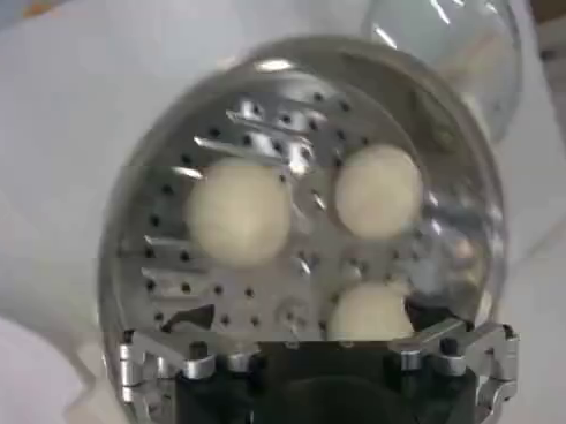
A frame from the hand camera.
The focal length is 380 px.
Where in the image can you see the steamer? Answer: column 130, row 265
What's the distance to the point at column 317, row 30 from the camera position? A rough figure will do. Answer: I'd say 0.47 meters.
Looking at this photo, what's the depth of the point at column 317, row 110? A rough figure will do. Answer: Maybe 0.31 meters.
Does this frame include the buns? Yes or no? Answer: yes
